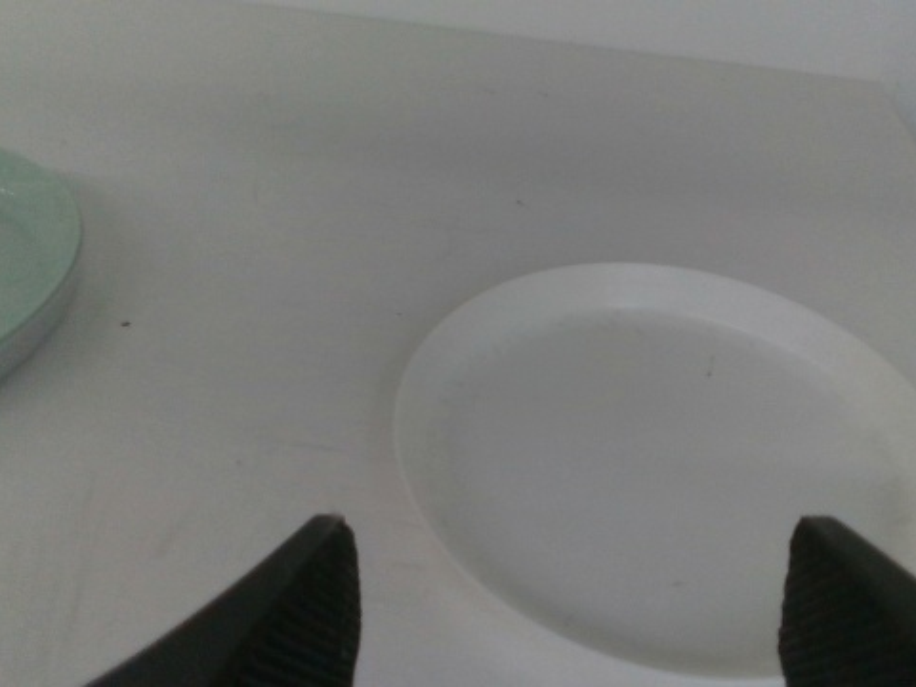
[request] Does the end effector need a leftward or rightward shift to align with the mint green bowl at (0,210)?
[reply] I'd say left.
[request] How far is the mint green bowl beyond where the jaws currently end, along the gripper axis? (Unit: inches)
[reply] Still 10.8 in.
